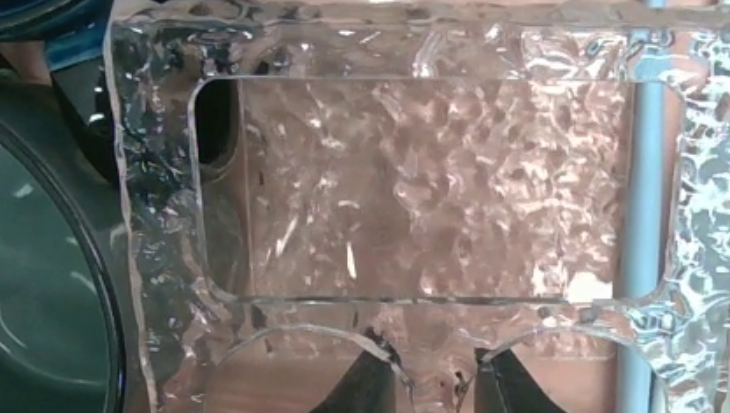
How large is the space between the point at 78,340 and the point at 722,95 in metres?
0.18

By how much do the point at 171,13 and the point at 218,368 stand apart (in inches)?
2.28

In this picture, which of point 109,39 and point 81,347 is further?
point 81,347

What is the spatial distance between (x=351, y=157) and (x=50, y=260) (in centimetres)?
12.3

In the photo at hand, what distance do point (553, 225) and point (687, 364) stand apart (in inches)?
1.34

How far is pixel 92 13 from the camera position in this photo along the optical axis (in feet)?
0.42

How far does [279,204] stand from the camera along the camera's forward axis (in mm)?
129

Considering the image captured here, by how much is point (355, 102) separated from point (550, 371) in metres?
0.12

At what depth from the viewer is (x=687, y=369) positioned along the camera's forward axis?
0.12m

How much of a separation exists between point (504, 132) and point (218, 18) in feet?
0.15

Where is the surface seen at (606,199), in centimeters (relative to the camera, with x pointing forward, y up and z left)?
(12.3, 0.1, -4.0)

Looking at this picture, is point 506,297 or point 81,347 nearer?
point 506,297

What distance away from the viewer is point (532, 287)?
128 mm

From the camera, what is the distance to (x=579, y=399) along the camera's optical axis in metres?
0.21

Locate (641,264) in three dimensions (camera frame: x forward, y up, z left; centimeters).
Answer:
(12.4, -1.0, -4.7)

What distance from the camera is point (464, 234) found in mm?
128

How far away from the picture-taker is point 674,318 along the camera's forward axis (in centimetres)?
12.3

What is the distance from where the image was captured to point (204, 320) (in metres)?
0.13

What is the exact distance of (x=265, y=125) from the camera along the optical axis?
127mm

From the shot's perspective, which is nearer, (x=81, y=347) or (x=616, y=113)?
(x=616, y=113)

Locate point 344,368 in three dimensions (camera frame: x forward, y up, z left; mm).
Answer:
(135, -29, 3)
